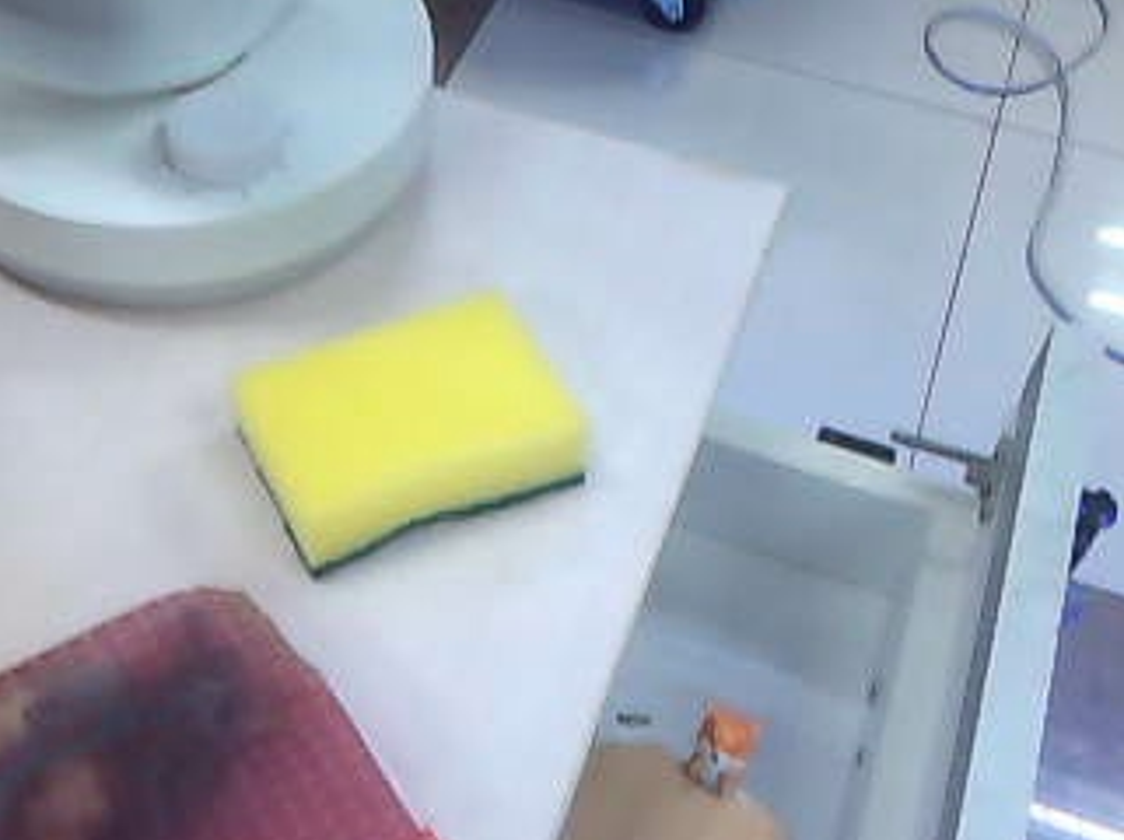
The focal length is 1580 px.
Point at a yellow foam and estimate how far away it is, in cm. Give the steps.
Position in the image: (393, 428)
Edges: (265, 477), (556, 374)
Apparent span = sqrt((556 - 265)^2 + (477 - 374)^2) = 309 px
Physical span ≈ 10.4 cm
Depth = focal length * physical span / apparent span = 1580 * 10.4 / 309 = 53.2 cm
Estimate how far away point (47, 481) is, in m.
0.54
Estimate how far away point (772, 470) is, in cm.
68.7
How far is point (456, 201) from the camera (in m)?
0.63
